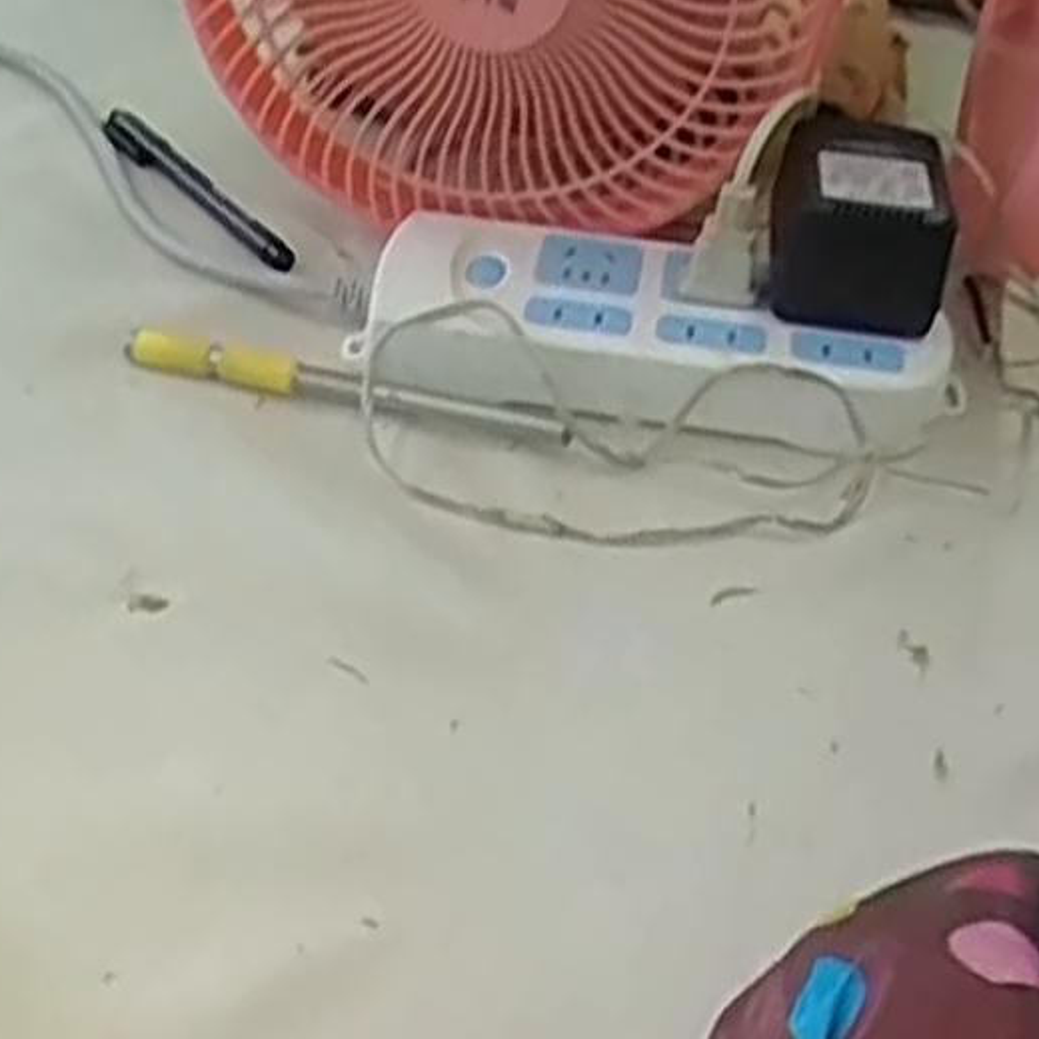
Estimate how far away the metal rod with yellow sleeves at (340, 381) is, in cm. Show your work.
Opposite edges: (126, 341), (565, 437)
True size across the line of sight ≈ 14.4 cm
Size in the image = √((565 - 126)² + (437 - 341)²) = 449 px
Focal length ≈ 1500 px
Depth = focal length · true size / size in the image = 1500 · 14.4 / 449 = 48.1 cm
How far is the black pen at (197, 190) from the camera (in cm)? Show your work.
Opposite edges: (104, 117), (294, 269)
True size across the line of sight ≈ 9.5 cm
Size in the image = √((294 - 104)² + (269 - 117)²) = 243 px
Depth = focal length · true size / size in the image = 1500 · 9.5 / 243 = 58.6 cm
